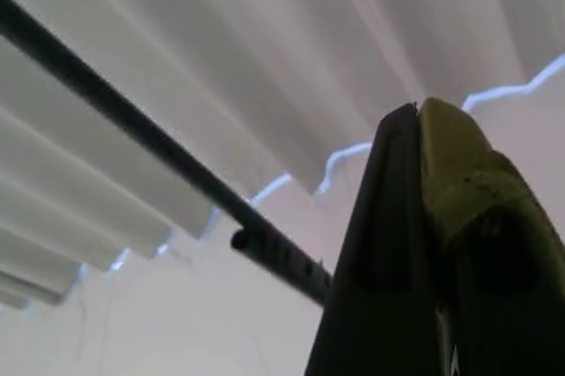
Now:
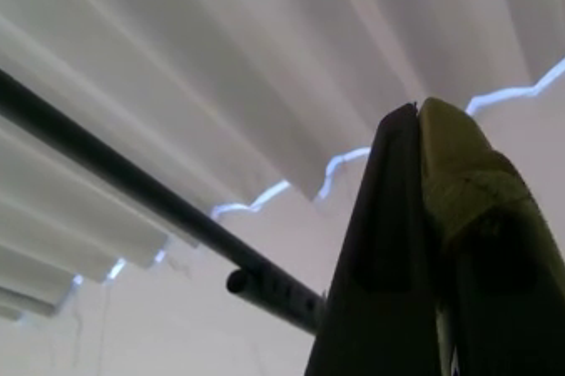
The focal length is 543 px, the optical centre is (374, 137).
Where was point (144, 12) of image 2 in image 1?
[155, 5]
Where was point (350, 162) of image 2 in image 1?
[349, 157]
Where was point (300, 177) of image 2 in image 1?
[300, 171]
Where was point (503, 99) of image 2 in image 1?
[498, 96]
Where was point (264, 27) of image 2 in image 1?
[269, 22]
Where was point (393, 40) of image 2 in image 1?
[392, 36]
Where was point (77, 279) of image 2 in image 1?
[83, 268]
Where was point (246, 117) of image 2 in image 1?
[250, 110]
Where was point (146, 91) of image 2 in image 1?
[154, 82]
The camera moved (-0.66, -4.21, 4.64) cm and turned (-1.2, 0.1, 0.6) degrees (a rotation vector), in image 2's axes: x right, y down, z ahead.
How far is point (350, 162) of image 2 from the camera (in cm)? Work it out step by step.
In image 1: (349, 157)
Lens distortion: small
Corrected for the turn = (349, 157) rotated by (1.2, -0.1, -0.6) degrees = (348, 146)
Shift in y = 146 - 162 = -16 px
Pixels from centre = 146 - 137 = 9 px
Depth = (focal length * move down - pixels from centre * move ahead) / shift = (543 * (-4.21) - 9 * 4.64) / (-16) = (-2286.03 - 41.76) / (-16) = -2327.79 / (-16) = 145.5 cm
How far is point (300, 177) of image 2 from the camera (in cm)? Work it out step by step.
In image 1: (300, 171)
Lens distortion: small
Corrected for the turn = (300, 171) rotated by (1.2, -0.1, -0.6) degrees = (299, 160)
Shift in y = 160 - 177 = -17 px
Pixels from centre = 160 - 137 = 23 px
Depth = (focal length * move down - pixels from centre * move ahead) / shift = (543 * (-4.21) - 23 * 4.64) / (-17) = (-2286.03 - 106.72) / (-17) = -2392.75 / (-17) = 140.8 cm
